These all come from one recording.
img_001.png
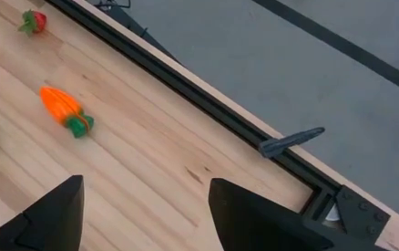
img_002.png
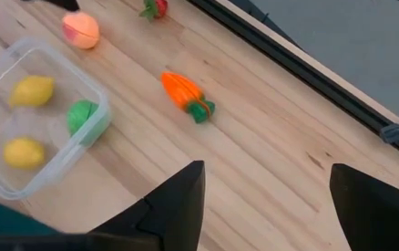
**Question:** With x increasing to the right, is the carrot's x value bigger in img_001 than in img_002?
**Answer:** no

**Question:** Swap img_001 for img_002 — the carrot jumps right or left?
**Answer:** right

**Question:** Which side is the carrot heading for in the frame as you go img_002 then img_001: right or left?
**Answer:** left

